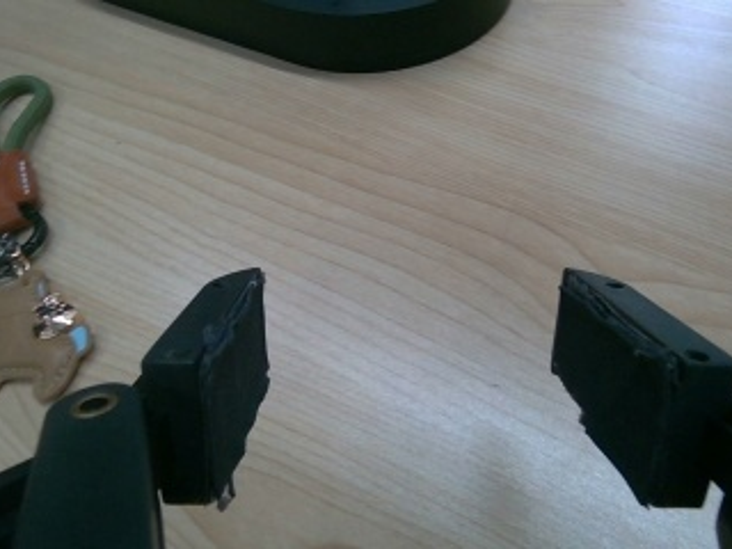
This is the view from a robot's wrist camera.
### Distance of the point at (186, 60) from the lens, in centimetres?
~25.7 centimetres

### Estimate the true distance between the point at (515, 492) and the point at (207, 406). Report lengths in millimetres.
~103 millimetres

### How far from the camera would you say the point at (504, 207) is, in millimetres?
~188 millimetres

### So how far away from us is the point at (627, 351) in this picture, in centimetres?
~7.6 centimetres

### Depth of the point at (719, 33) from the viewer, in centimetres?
~22.7 centimetres

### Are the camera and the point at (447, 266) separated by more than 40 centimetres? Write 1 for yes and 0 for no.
0

